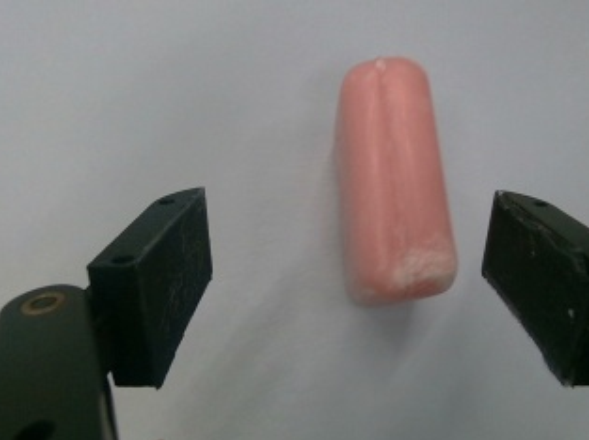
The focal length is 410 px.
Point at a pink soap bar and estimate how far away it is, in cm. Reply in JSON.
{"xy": [399, 258], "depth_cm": 11.7}
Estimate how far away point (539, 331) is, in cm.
8.7
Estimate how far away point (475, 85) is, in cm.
19.2
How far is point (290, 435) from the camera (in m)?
0.15
